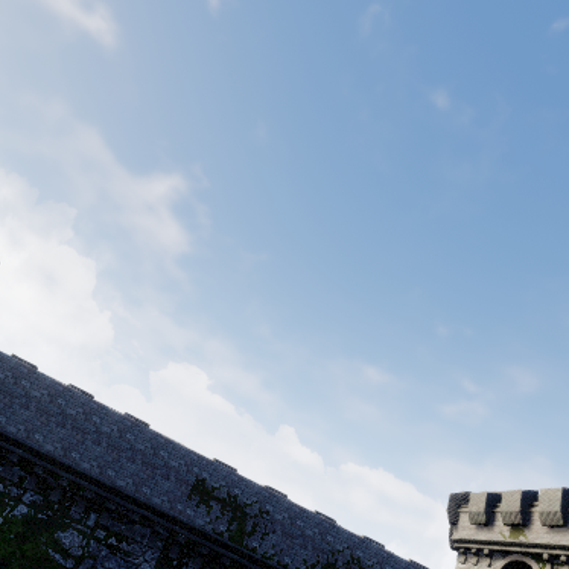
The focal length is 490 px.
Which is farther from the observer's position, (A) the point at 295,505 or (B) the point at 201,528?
(A) the point at 295,505

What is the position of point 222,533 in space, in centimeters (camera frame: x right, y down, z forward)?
(-251, 993, 1873)

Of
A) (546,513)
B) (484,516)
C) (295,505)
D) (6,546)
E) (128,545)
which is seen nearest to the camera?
(6,546)

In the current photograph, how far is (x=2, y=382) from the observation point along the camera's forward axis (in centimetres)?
1772

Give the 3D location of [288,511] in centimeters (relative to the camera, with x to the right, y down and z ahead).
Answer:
(7, 967, 2013)

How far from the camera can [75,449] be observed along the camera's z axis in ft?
58.4

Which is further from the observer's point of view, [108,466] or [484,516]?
[484,516]

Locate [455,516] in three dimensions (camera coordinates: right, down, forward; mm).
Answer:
(10790, 15016, 31303)

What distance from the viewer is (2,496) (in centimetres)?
1665

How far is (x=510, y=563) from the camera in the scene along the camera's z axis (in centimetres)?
2694

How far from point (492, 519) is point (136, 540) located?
21352mm

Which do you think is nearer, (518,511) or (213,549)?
(213,549)

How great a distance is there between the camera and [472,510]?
1176 inches

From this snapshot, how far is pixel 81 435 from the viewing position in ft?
59.3

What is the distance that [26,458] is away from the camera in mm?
17099

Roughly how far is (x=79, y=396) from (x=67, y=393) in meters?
0.48

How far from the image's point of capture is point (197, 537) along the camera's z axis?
18354 millimetres

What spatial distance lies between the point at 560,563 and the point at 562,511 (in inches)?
96.3

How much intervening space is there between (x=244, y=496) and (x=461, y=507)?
18.5 m

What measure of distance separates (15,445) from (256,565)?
1037 cm

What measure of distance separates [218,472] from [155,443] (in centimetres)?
284

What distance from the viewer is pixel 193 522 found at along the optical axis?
1846 centimetres

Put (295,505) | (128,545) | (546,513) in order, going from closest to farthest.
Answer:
(128,545), (295,505), (546,513)
